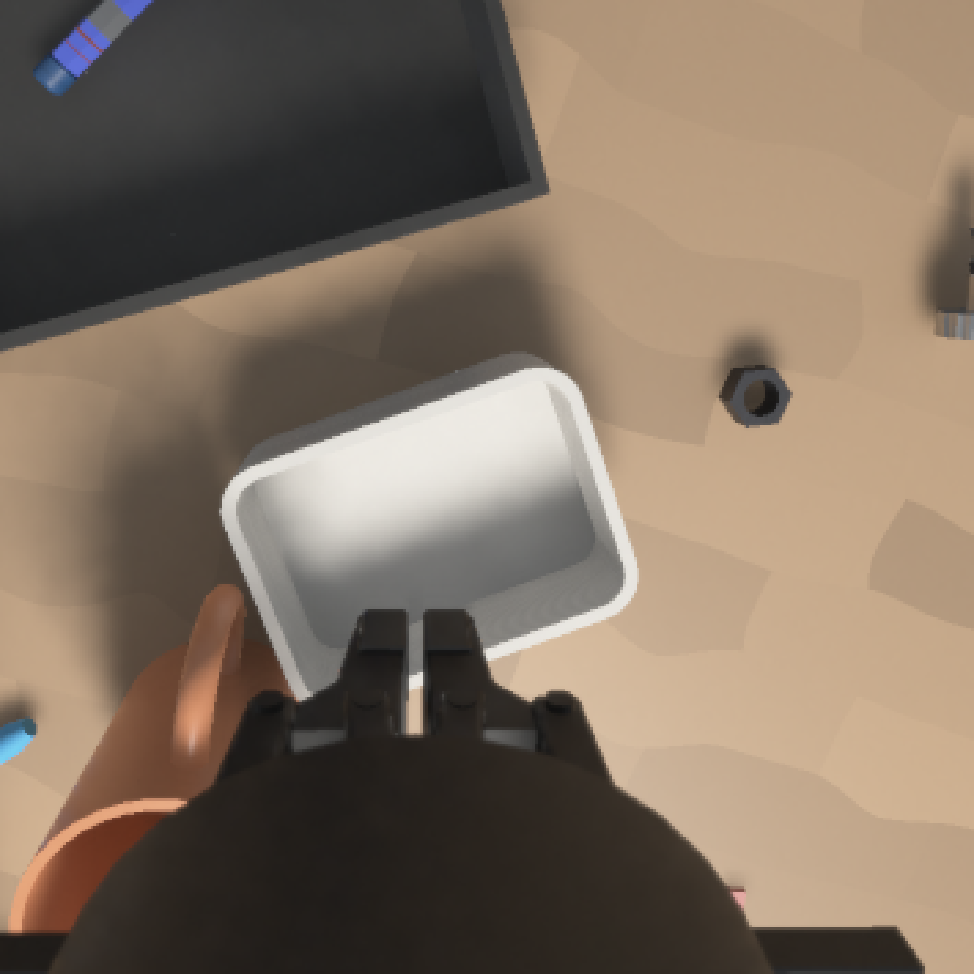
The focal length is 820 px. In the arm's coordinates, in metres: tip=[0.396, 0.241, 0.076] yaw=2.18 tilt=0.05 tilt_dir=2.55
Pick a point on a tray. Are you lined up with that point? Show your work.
Tray: at (432, 519)
Spot straight below the gripper: (399, 488)
Gap right in the image ~ 0.011 m
Gap up in the image ~ -0.012 m
Image right, in the arm's axes = (cos(yaw), sin(yaw)) = (cos(2.18), sin(2.18)) = (-0.572, 0.820)
Image up, in the arm's axes = (-sin(yaw), cos(yaw)) = (-0.820, -0.572)
Move = gap right * image right + gap up * image up = 0.011 * (-0.572, 0.820) + (-0.012) * (-0.820, -0.572) = (0.004, 0.016) m
New position = tip + move = (0.396, 0.241) + (0.004, 0.016) = (0.400, 0.257) m
Length of the move = sqrt(0.004**2 + 0.016**2) = 0.016 m
Lined up (within 0.02 m)? 0.016 < 0.02, so yes
